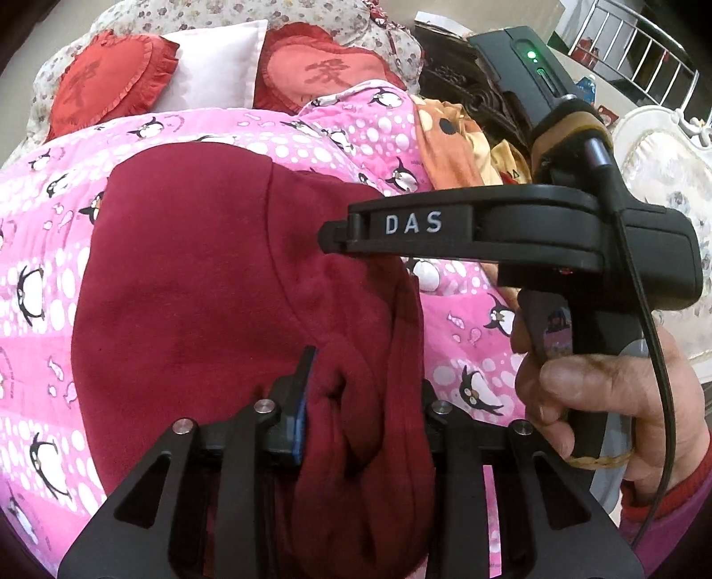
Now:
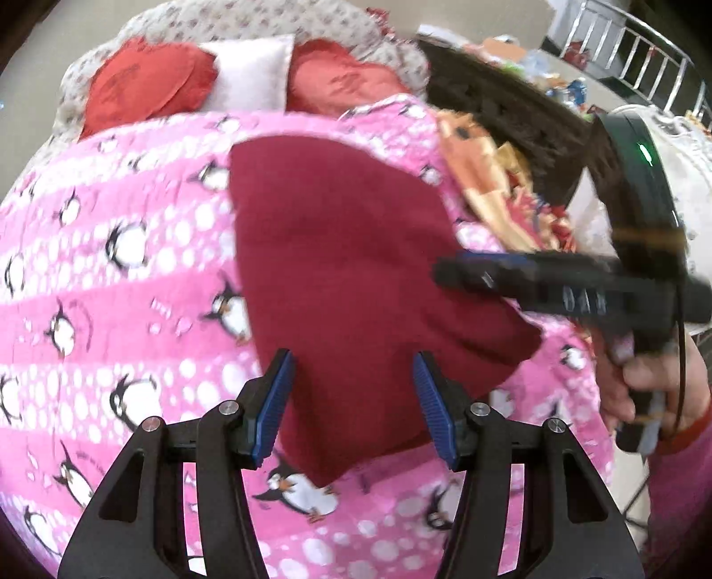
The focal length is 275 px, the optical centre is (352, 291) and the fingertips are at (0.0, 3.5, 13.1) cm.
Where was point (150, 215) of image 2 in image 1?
[46, 259]
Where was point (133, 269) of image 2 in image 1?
[36, 320]
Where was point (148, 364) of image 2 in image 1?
[51, 426]
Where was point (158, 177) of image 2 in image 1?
[58, 209]
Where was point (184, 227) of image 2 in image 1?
[68, 276]
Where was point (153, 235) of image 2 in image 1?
[48, 284]
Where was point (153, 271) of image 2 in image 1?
[48, 325]
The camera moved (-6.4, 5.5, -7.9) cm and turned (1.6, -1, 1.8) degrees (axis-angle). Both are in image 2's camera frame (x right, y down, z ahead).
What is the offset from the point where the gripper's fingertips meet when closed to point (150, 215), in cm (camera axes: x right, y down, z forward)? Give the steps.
In image 1: (46, 259)
Lens distortion: too large to triangulate
Depth by eye: about 19.8 cm
Right of the camera: about -18.8 cm
Down from the camera: about -7.1 cm
Offset = (right, down, depth) - fingertips = (-18.8, -7.1, 19.8) - (0.0, 3.5, 13.1) = (-18.8, -10.6, 6.7) cm
Would closing now pinch that exact spot? no
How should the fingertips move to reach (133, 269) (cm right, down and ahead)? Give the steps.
In image 1: (36, 320)
Lens distortion: too large to triangulate
Depth by eye: about 18.7 cm
Right of the camera: about -19.5 cm
Down from the camera: about -2.0 cm
Offset = (right, down, depth) - fingertips = (-19.5, -2.0, 18.7) - (0.0, 3.5, 13.1) = (-19.5, -5.5, 5.6) cm
Would closing now pinch that exact spot? no
